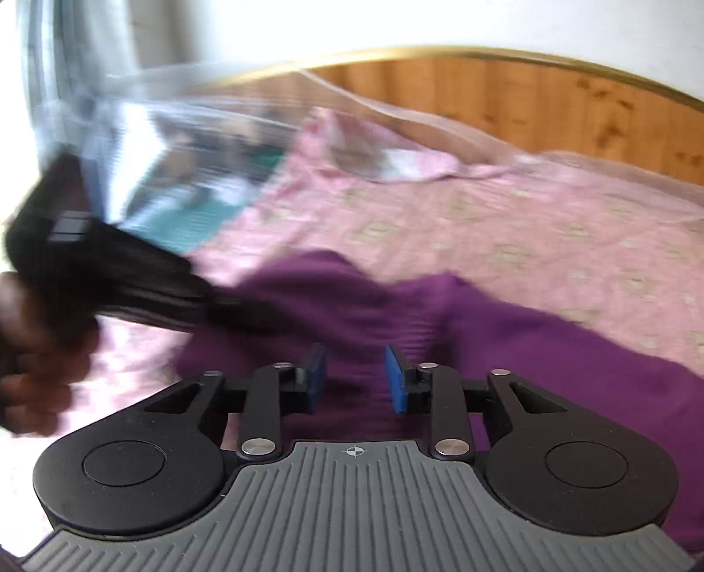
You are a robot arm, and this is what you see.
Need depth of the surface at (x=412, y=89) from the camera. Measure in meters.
0.494 meters
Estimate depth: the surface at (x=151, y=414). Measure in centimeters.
6.3 centimeters
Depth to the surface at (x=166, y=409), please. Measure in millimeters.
71 millimeters
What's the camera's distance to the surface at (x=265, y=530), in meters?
0.037 meters
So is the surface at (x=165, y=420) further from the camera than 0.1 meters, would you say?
no
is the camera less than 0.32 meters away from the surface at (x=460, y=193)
no
